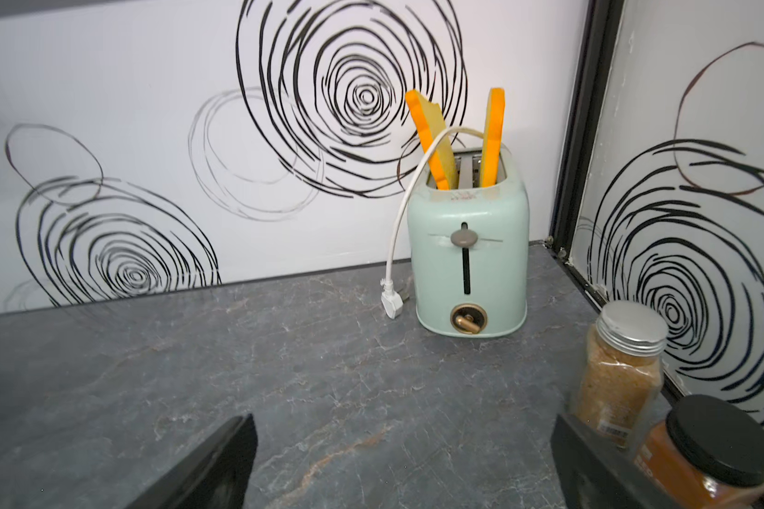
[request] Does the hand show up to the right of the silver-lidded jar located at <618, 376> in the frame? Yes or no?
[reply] no
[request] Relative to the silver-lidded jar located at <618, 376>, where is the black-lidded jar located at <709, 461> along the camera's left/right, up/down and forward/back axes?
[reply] right 0.4 cm, down 1.9 cm and back 6.5 cm
